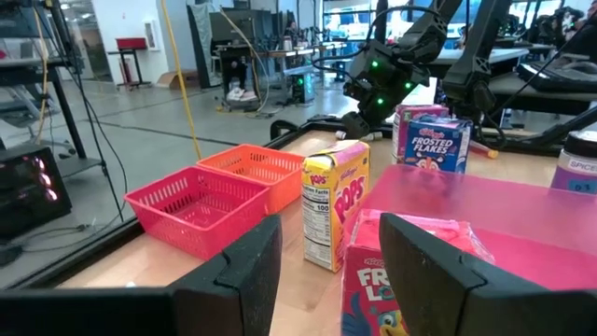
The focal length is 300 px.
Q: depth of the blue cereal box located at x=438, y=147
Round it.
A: Somewhere near 39 cm.
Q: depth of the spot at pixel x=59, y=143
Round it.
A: Somewhere near 266 cm.
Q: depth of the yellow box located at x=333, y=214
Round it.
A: Somewhere near 29 cm.
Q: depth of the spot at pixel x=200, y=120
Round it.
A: Somewhere near 400 cm.
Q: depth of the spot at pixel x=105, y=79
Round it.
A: Somewhere near 526 cm.
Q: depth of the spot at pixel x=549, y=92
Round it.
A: Somewhere near 83 cm.
